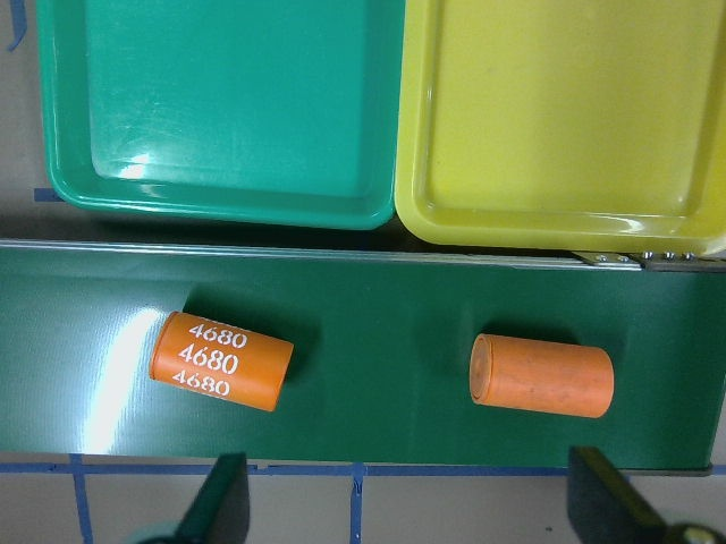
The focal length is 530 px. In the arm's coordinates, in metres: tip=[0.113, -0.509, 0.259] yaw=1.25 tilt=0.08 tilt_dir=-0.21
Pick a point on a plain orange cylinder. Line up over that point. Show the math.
Plain orange cylinder: pixel (515, 373)
Going straight down, the gripper lands at: (381, 305)
Error right in the picture ≈ 0.083 m
Error up in the picture ≈ -0.040 m
Picture right, in the arm's axes = (cos(yaw), sin(yaw)) = (cos(1.25), sin(1.25)) = (0.315, 0.949)
Picture up, in the arm's axes = (-sin(yaw), cos(yaw)) = (-0.949, 0.315)
Move = error right · picture right + error up · picture up = 0.083 · (0.315, 0.949) + (-0.040) · (-0.949, 0.315) = (0.064, 0.066) m
Target = tip + move = (0.113, -0.509) + (0.064, 0.066) = (0.177, -0.443) m
Distance to move = √(0.064² + 0.066²) = 0.092 m
Already lined up (within 0.02 m)? 0.092 ≥ 0.02, so no
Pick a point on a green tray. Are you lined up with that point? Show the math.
Green tray: pixel (235, 110)
Going straight down, the gripper lands at: (381, 305)
Error right in the picture ≈ -0.102 m
Error up in the picture ≈ 0.133 m
Picture right, in the arm's axes = (cos(yaw), sin(yaw)) = (cos(1.25), sin(1.25)) = (0.315, 0.949)
Picture up, in the arm's axes = (-sin(yaw), cos(yaw)) = (-0.949, 0.315)
Move = error right · picture right + error up · picture up = -0.102 · (0.315, 0.949) + 0.133 · (-0.949, 0.315) = (-0.158, -0.055) m
Target = tip + move = (0.113, -0.509) + (-0.158, -0.055) = (-0.045, -0.564) m
Distance to move = √((-0.158)² + (-0.055)²) = 0.167 m
Lined up (within 0.02 m)? 0.167 ≥ 0.02, so no
